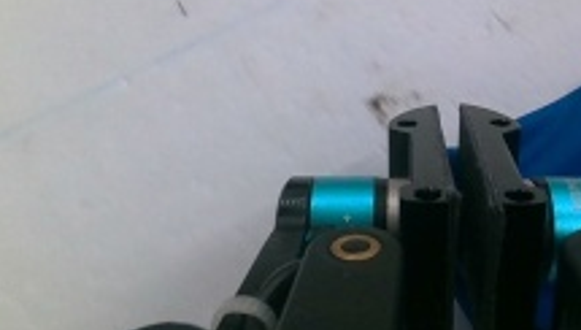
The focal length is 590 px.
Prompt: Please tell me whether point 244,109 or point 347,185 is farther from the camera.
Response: point 244,109

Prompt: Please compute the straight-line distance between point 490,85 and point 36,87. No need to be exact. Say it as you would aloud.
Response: eleven centimetres

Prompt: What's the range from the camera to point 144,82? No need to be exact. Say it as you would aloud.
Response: fifteen centimetres

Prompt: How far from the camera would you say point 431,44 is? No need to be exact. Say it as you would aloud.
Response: fourteen centimetres

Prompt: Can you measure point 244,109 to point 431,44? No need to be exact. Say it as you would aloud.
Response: five centimetres

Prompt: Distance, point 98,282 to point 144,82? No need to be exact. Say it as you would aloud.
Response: five centimetres

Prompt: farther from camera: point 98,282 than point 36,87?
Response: no

